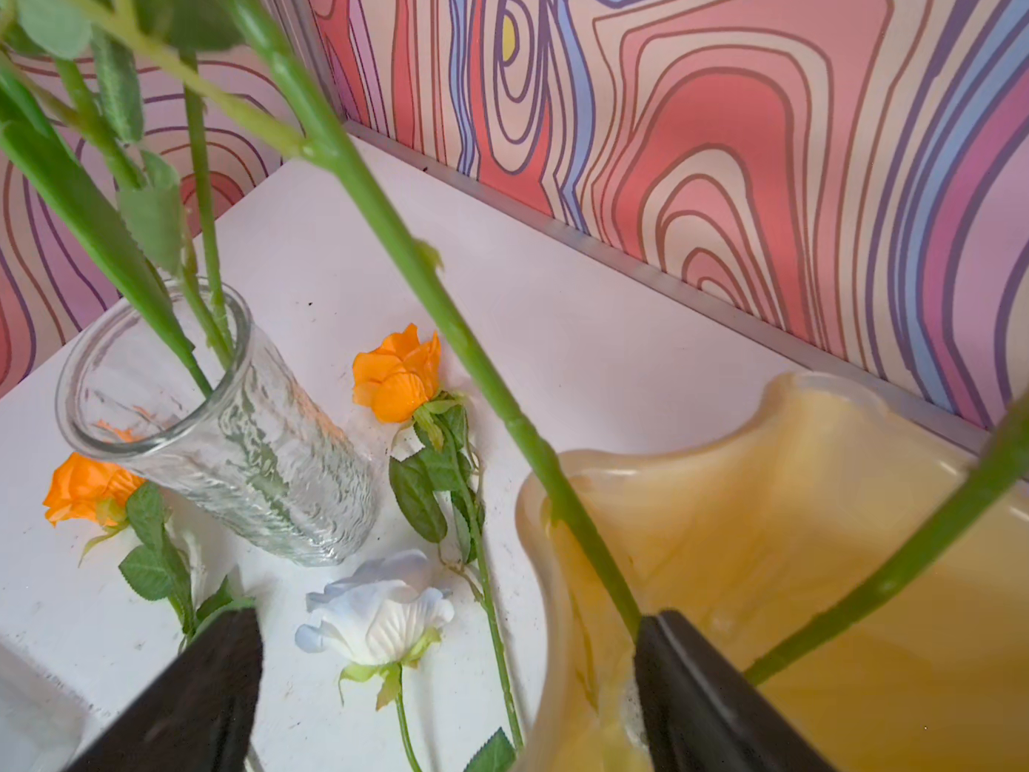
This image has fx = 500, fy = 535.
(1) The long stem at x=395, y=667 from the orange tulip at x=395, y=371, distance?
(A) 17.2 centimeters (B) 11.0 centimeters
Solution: (A)
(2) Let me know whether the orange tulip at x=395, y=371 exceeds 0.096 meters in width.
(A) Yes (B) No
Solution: (B)
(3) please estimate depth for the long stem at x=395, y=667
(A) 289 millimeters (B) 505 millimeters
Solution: (A)
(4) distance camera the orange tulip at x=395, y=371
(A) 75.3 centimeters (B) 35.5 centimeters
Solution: (B)
